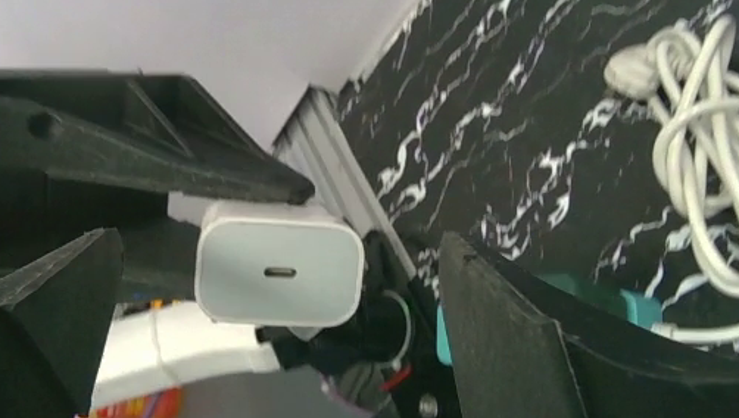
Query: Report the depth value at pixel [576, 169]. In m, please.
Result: The depth is 0.480 m.
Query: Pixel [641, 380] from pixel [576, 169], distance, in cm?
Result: The distance is about 43.6 cm.
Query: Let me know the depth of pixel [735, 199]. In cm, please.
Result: Pixel [735, 199] sits about 37.7 cm away.
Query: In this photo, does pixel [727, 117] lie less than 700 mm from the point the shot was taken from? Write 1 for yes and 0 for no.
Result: 1
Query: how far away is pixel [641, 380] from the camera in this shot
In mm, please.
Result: Depth: 65 mm.
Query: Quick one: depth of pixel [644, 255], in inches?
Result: About 17.1 in.
